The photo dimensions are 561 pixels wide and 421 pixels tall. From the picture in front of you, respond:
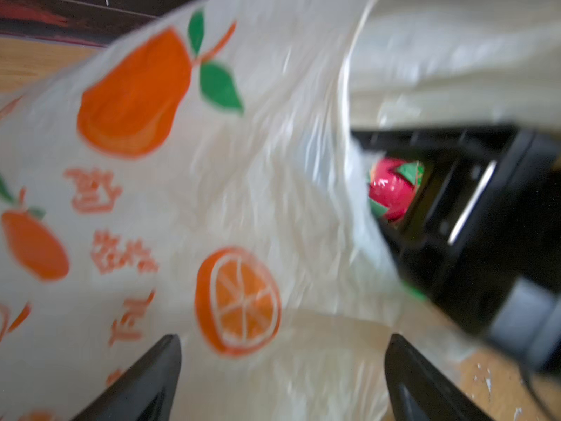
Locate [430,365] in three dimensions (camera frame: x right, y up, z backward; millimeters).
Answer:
(47, -45, -73)

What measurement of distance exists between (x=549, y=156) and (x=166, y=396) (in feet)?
0.48

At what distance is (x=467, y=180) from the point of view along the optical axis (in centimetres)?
8.7

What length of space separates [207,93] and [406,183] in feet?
0.79

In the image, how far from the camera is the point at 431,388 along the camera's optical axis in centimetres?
6.7

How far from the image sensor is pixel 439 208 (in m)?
0.09

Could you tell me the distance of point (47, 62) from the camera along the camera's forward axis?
307 mm

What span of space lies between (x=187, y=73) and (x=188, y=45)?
12mm

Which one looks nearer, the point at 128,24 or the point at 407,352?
the point at 407,352

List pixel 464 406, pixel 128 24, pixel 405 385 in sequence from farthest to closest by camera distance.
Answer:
1. pixel 128 24
2. pixel 405 385
3. pixel 464 406

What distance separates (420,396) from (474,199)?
0.06m

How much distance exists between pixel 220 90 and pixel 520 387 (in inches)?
18.00

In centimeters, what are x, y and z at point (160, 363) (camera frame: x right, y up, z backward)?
(-3.8, -4.6, -7.5)

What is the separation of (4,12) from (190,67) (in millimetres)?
411

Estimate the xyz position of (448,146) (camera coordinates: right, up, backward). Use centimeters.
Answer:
(6.3, 2.2, -8.9)

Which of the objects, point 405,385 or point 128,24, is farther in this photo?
point 128,24

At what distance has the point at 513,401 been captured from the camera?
278 millimetres

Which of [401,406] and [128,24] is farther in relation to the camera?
[128,24]

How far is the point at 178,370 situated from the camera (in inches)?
3.42

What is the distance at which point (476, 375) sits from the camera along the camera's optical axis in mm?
280

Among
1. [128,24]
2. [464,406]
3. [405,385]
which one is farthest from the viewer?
[128,24]

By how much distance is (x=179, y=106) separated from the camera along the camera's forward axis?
0.409ft

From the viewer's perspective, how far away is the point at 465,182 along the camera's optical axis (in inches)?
3.43
